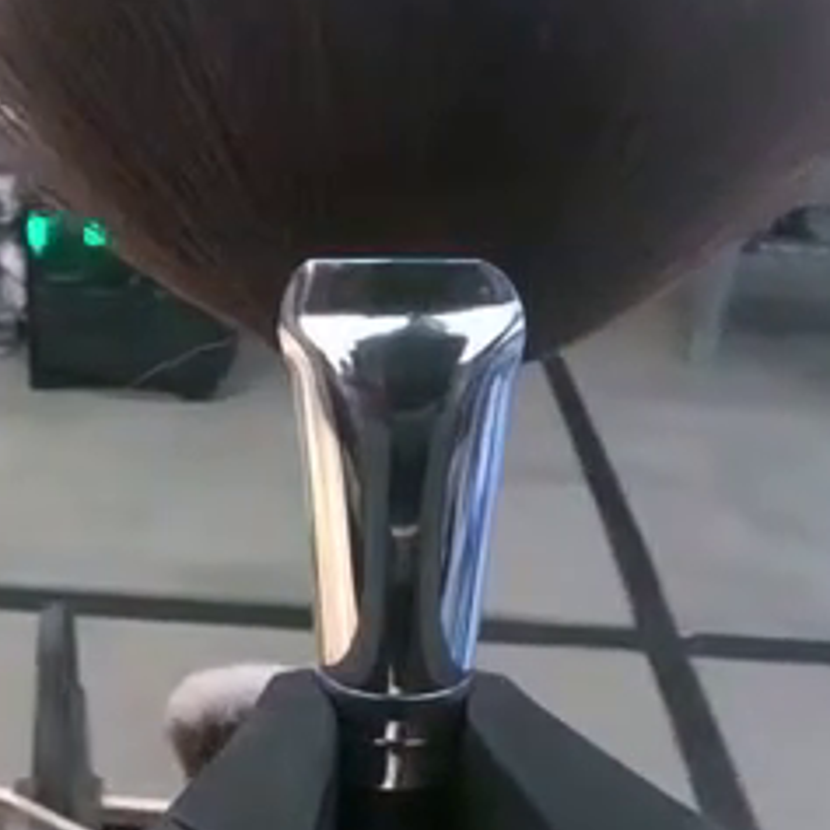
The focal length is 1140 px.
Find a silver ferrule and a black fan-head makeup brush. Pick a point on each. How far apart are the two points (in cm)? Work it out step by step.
Silver ferrule: pixel (400, 323), depth ~ 8.6 cm
Black fan-head makeup brush: pixel (415, 106), depth ~ 8.9 cm
Gap across the image ~ 1.8 cm
Depth gap = 8.9 - 8.6 = 0.3 cm
Straight-line distance = sqrt(gap across the image**2 + depth gap**2) = sqrt(1.8**2 + 0.3**2) = 1.8 cm
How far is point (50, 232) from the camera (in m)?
2.58
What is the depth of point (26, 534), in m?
2.12
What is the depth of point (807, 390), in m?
2.92
